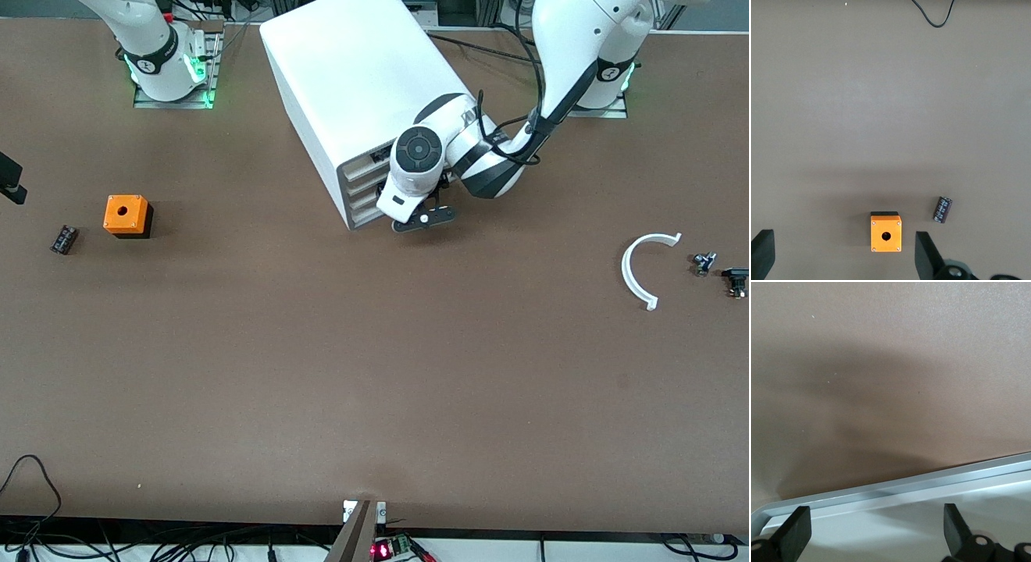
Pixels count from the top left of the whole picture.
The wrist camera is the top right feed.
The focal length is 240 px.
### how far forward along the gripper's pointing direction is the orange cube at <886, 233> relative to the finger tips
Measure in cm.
39.7

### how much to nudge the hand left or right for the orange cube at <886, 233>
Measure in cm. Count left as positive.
-7.2

